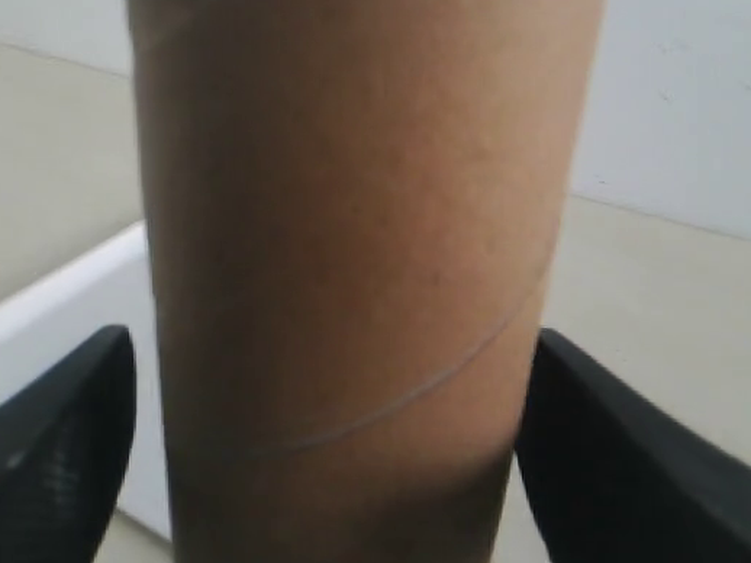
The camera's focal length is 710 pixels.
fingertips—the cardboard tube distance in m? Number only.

0.076

